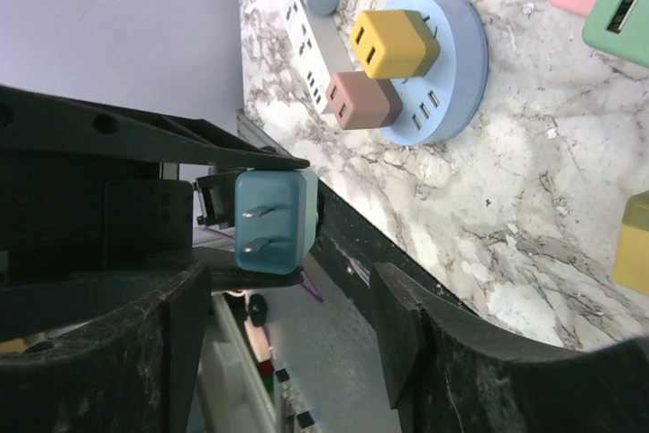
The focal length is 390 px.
(1) If the yellow plug located at column 396, row 47 were nudged slightly to the right in the image, would the gap between it and the teal plug located at column 277, row 194 in the photo shrink?
Solution: no
(2) Sorting items by how far they are from the camera, farthest first, does the yellow plug located at column 396, row 47 come after the teal plug located at column 277, row 194?
Solution: no
(3) A list sorted from nearest to farthest from the camera puts the teal plug located at column 277, row 194 before the yellow plug located at column 396, row 47. Is that order correct or wrong?
Solution: correct
(4) A tight bounding box around the teal plug located at column 277, row 194 must grow to also include the yellow plug located at column 396, row 47. Which side edge has to be pushed outward, the left or right one?
Solution: right
